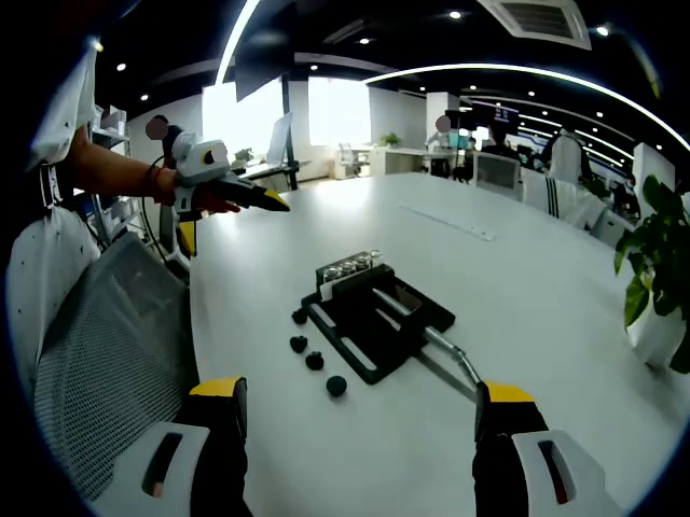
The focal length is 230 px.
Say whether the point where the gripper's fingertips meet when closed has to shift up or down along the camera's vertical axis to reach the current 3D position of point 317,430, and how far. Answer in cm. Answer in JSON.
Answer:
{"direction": "down", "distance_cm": 7.3}

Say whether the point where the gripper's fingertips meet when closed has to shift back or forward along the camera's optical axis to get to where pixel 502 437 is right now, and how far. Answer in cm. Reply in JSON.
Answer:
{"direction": "back", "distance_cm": 7.3}

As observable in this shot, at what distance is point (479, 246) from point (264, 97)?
4.86 m

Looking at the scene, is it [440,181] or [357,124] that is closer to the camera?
[440,181]

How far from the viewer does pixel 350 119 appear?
443.0cm

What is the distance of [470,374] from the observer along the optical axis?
0.577 ft

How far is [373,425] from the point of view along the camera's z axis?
0.540 feet

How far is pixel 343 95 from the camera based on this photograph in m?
4.09

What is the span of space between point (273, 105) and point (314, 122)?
3.342 feet

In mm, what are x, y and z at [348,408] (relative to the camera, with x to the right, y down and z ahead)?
(-7, 121, 180)

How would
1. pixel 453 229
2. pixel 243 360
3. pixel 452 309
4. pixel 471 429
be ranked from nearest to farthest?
pixel 471 429 → pixel 243 360 → pixel 452 309 → pixel 453 229

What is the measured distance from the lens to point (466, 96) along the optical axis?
4.24 m

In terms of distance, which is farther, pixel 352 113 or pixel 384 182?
pixel 352 113

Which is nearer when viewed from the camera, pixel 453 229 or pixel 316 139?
pixel 453 229

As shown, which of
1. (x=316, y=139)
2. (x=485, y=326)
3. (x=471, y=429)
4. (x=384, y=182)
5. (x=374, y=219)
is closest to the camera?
(x=471, y=429)

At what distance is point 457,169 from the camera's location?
12.088 feet

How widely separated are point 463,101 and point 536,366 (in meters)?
6.88

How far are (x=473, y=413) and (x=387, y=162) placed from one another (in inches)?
167.19

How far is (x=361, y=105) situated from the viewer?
14.354ft

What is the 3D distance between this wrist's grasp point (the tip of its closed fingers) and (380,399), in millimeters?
83

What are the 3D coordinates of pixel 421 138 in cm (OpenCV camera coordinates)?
(184.3, -385.4, 552.2)

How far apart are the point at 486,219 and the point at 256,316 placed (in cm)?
64.5

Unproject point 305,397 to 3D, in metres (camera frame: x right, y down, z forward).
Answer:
(-0.047, 0.117, 0.188)

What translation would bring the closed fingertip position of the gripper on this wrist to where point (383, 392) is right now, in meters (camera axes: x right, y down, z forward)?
(0.021, 0.050, 0.067)

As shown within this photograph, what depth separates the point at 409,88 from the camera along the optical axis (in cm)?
467.9

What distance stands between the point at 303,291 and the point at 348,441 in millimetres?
218

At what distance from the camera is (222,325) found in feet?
0.86
